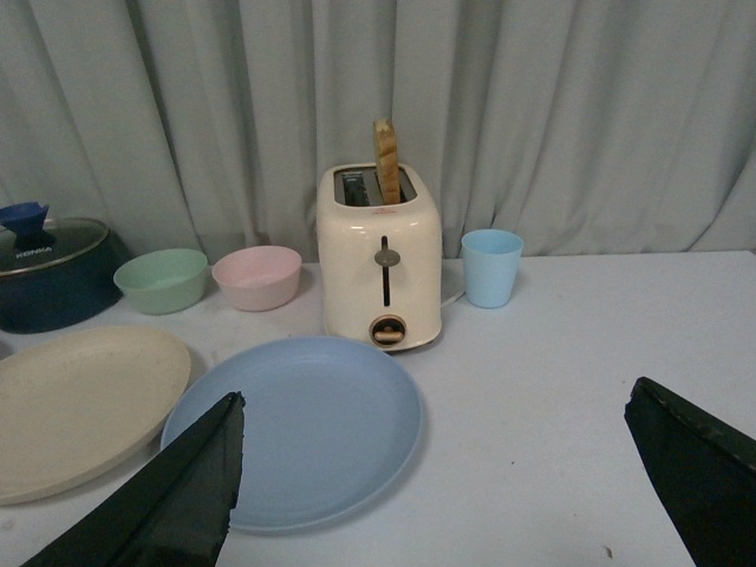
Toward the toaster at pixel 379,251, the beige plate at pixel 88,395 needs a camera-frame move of 30 cm to the right, 14 cm up and 2 cm back.
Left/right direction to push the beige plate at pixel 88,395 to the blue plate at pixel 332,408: right.
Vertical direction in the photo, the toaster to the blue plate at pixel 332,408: down.
